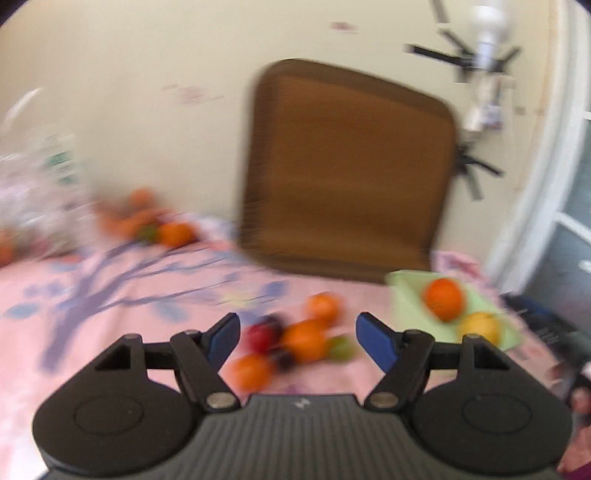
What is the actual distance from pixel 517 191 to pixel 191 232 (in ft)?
2.417

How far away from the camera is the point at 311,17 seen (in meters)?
0.306

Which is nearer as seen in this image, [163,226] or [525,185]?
[163,226]

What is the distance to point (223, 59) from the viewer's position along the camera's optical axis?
0.322 meters

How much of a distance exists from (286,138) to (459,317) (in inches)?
14.46

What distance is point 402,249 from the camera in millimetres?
507

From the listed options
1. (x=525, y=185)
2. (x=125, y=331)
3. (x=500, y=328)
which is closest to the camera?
(x=125, y=331)

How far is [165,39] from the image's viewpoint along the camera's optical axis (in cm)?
28.3

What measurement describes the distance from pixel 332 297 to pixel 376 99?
31.3cm

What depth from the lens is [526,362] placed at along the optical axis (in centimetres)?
31.1

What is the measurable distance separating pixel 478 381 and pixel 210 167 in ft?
1.419

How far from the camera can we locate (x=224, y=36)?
303mm

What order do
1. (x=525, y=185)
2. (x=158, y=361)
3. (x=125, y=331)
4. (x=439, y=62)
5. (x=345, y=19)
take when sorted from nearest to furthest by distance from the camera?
(x=158, y=361) → (x=125, y=331) → (x=345, y=19) → (x=439, y=62) → (x=525, y=185)

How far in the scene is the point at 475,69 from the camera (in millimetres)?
363

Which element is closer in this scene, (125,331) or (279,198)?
(125,331)

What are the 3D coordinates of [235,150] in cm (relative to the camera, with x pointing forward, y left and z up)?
(39.9, 10.5, 16.0)

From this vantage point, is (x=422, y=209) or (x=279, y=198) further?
(x=422, y=209)

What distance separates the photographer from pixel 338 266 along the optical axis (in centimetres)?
43.6

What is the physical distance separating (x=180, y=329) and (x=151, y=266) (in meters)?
0.116

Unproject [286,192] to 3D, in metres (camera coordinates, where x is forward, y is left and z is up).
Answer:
(0.432, 0.025, 0.098)

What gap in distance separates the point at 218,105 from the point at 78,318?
34.1 centimetres

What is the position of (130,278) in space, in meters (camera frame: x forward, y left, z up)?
(0.271, 0.198, -0.029)

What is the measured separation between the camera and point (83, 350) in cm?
16.8
